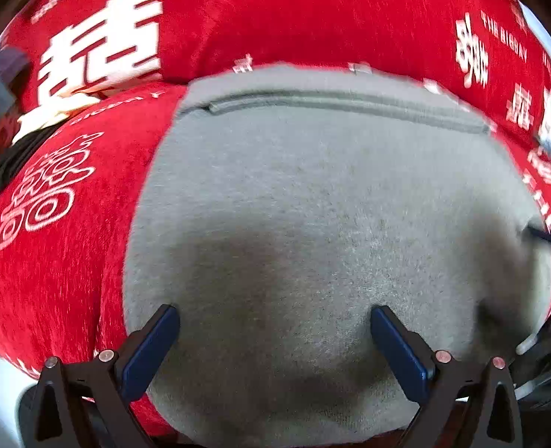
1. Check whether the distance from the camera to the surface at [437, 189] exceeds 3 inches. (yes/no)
yes
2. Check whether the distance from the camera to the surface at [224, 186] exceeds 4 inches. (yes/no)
yes
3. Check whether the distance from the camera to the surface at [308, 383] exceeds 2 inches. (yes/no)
yes
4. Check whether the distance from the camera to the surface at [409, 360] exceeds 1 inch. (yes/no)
yes
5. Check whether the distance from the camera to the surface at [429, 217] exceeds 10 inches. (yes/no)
no
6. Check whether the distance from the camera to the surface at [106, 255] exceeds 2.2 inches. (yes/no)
yes
